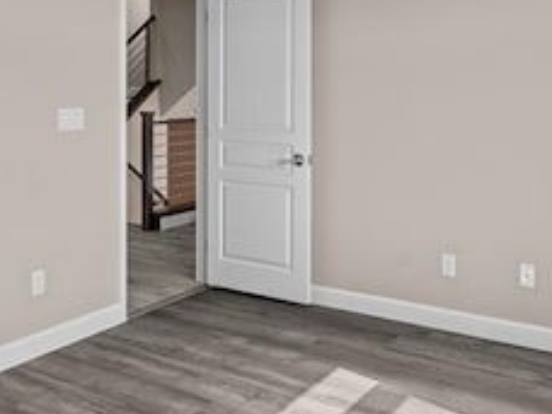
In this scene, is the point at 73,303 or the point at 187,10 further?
the point at 187,10

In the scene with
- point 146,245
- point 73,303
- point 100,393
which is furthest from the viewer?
point 146,245

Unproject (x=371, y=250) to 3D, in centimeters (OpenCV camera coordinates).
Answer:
(59, 24, 443)

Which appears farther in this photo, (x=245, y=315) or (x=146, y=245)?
(x=146, y=245)

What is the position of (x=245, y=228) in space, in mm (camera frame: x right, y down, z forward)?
(-209, 122, 4839)

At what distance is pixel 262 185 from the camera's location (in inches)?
185

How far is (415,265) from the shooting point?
4.28 meters

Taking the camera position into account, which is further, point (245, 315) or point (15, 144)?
point (245, 315)

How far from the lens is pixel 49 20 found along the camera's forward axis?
362 cm

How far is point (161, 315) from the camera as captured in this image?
450cm

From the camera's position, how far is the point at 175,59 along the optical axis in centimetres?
765

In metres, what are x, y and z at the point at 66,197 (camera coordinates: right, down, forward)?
(-1.16, -0.07, 3.89)

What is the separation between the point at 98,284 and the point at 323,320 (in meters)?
1.36

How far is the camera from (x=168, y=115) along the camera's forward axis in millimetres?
7759

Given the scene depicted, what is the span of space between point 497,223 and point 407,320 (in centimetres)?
82

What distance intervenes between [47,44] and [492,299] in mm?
2810

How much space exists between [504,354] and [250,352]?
52.6 inches

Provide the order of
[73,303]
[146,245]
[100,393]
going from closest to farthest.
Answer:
[100,393], [73,303], [146,245]

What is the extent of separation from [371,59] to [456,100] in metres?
0.59

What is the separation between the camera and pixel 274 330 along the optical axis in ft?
14.0

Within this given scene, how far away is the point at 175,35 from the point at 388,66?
4.00 metres

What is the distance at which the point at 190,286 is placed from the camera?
200 inches

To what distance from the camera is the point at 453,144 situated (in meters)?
4.03
